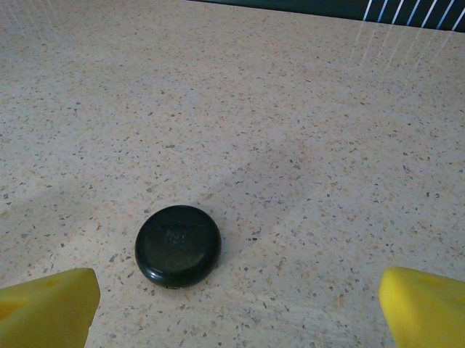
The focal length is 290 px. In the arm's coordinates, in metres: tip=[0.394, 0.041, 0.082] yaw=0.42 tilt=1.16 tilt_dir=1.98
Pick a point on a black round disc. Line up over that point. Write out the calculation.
Black round disc: at (178, 246)
Spot straight below the gripper: (233, 330)
Gap right in the picture ≈ -0.031 m
Gap up in the picture ≈ 0.037 m
Picture right, in the arm's axes = (cos(yaw), sin(yaw)) = (cos(0.42), sin(0.42)) = (0.913, 0.408)
Picture up, in the arm's axes = (-sin(yaw), cos(yaw)) = (-0.408, 0.913)
Move = gap right * picture right + gap up * picture up = -0.031 * (0.913, 0.408) + 0.037 * (-0.408, 0.913) = (-0.043, 0.021) m
Goal = tip + move = (0.394, 0.041) + (-0.043, 0.021) = (0.351, 0.062) m
Length of the move = sqrt((-0.043)^2 + 0.021^2) = 0.048 m
Already lined up (within 0.02 m)? 0.048 >= 0.02, so no
